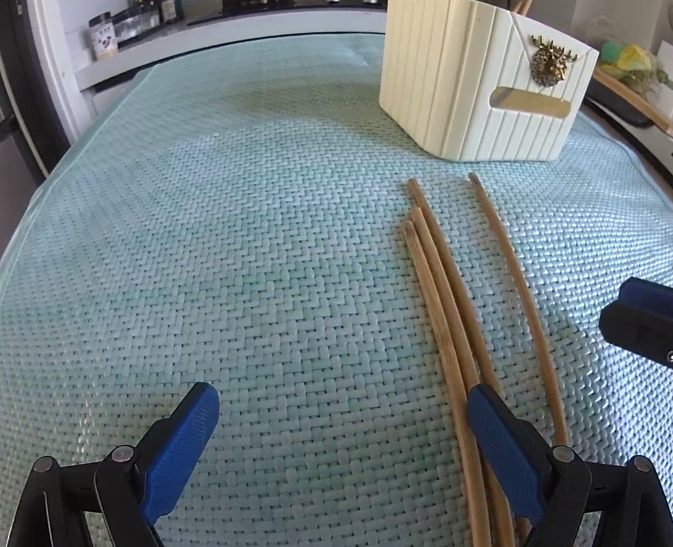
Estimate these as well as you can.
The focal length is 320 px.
Operator: What is the distance between the camera and the teal woven mat located at [240, 265]? Reply in plain English.
Robot: Roughly 0.159 metres.
Operator: What's the distance from my viewpoint to the cream ribbed utensil holder located at [484, 89]? Reply in plain English.
Robot: Somewhere near 0.172 metres.
Operator: Which has more distance from the camera: the spot at [340, 179] or the spot at [97, 408]? Reply in plain English.
Robot: The spot at [340, 179] is farther.
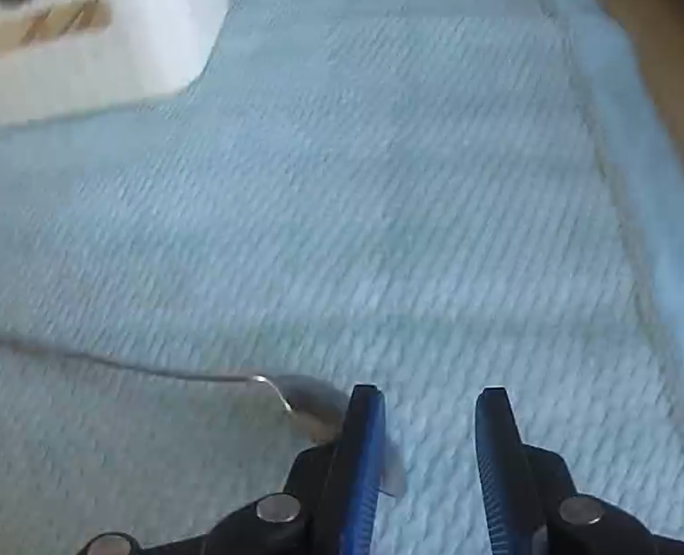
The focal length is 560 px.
Operator: What is the distance between the camera and the spot at [230, 494]? Reply in plain English.
Robot: Roughly 0.155 metres.
Operator: What's the distance from my viewpoint to the metal spoon located at [308, 402]? Reply in plain English.
Robot: Somewhere near 0.172 metres.
Operator: Which has more distance from the camera: the spot at [78, 203] or the spot at [681, 482]? Reply in plain English.
Robot: The spot at [78, 203] is farther.
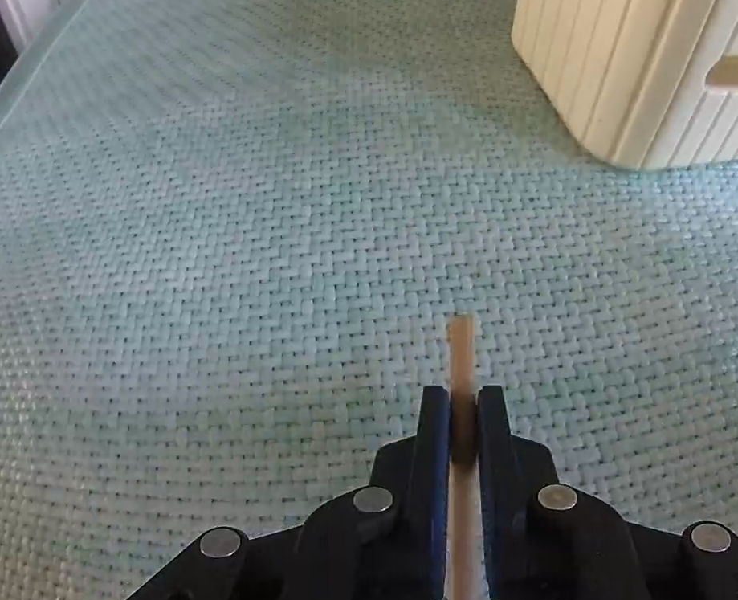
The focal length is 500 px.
Operator: What is the distance between the camera and the pale green woven mat located at [220, 224]? Reply in plain English.
Robot: Roughly 0.192 metres.
Operator: What's the distance from my viewpoint to the spot at [519, 344]? Reply in plain English.
Robot: Somewhere near 0.157 metres.
Operator: Which has more distance from the camera: the spot at [72, 494] or the spot at [520, 169]? Reply in plain English.
Robot: The spot at [520, 169] is farther.
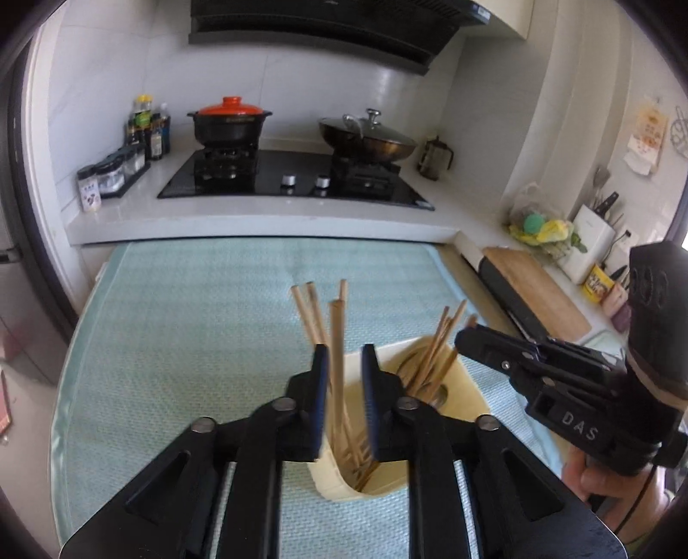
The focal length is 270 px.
Operator: What is the distance between the camera and the spot at [323, 496]? Reply in plain English.
Robot: Roughly 0.219 metres.
Operator: What's the distance from my viewpoint to the blue-green mat located at [193, 309]? Reply in plain English.
Robot: Somewhere near 0.377 metres.
Operator: Which has more distance from the camera: the cream utensil holder located at [463, 389] or the spot at [378, 253]? Reply in plain English.
Robot: The spot at [378, 253] is farther.
